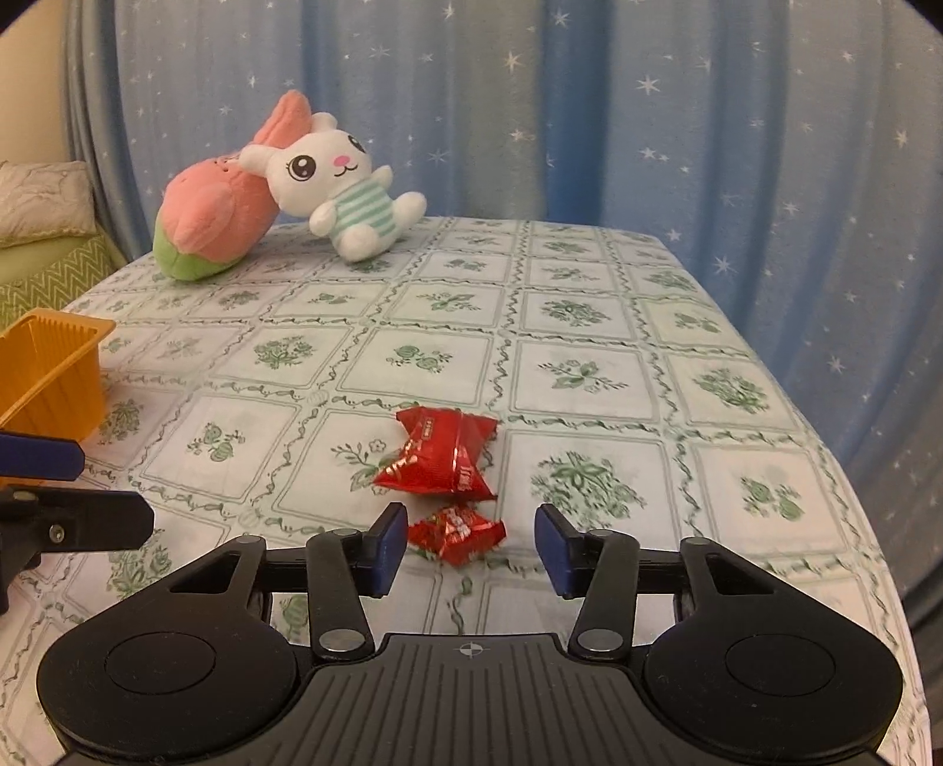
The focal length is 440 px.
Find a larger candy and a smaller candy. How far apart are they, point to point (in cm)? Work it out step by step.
Larger candy: at (437, 461), depth ≈ 17.9 cm
Smaller candy: at (457, 533), depth ≈ 16.0 cm
Difference across the image ≈ 2.6 cm
Depth difference = 17.9 − 16.0 = 1.9 cm
Straight-line distance = √(difference across the image² + depth difference²) = √(2.6² + 1.9²) = 3.2 cm
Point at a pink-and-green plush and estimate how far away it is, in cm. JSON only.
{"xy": [217, 208], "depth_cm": 34.5}
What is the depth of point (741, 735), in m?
0.03
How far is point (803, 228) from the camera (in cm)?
46.0
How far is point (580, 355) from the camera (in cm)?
28.3
